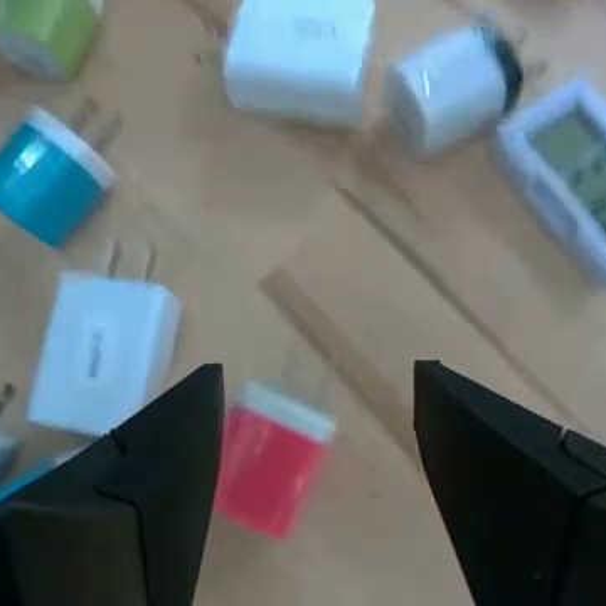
- If a right-to-left scan line sweeps across the photo, does it pass the gripper before or after the white charger at (115, 322)?
A: after
B: before
- B
- Sorting detections by x ascending, would the white charger at (115, 322) come before or after an object sitting exactly at the image centre?
A: before
B: after
- A
